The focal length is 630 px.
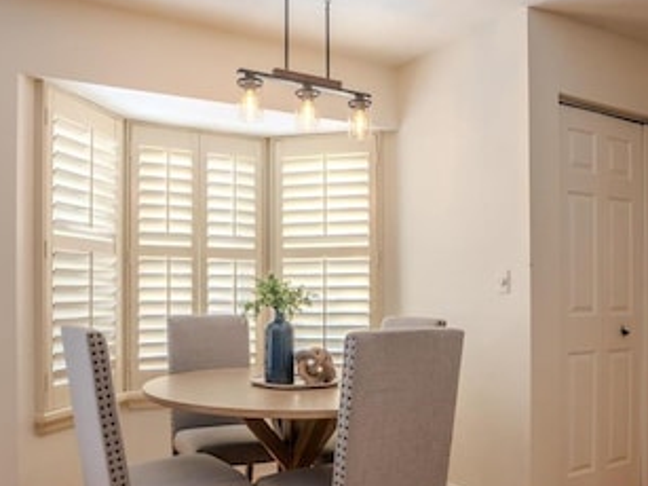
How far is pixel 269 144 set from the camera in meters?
3.77

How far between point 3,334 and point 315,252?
5.92ft

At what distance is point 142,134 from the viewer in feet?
11.0

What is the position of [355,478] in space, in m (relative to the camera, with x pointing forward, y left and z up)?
(1.71, -0.09, -0.66)

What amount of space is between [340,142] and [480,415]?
1.69 metres

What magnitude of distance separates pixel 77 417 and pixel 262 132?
2124 mm

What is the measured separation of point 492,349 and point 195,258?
1.62 meters

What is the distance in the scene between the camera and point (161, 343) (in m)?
3.29

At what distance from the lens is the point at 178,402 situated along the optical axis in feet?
6.34

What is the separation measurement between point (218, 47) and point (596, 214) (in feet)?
6.65

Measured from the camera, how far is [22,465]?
243 cm

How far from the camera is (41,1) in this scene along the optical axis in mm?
2685

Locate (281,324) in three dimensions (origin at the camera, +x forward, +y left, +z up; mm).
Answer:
(2387, 169, -317)

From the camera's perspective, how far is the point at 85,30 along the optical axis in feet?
9.14

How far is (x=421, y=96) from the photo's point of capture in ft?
11.9

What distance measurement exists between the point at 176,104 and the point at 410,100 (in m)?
1.33

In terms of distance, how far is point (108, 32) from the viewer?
9.33 feet

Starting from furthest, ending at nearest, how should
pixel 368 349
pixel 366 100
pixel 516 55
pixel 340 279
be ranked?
1. pixel 340 279
2. pixel 516 55
3. pixel 366 100
4. pixel 368 349

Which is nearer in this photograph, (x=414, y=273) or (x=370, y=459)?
(x=370, y=459)

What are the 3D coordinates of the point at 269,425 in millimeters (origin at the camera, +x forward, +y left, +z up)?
(2296, 211, -692)

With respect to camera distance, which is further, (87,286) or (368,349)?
(87,286)

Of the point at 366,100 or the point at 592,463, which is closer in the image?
the point at 366,100

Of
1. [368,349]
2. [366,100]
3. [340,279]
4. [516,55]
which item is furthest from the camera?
[340,279]
